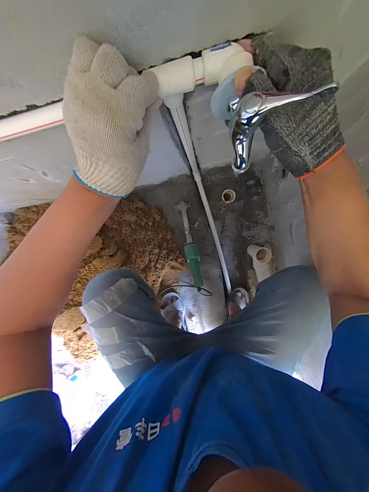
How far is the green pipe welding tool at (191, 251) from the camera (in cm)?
62.9
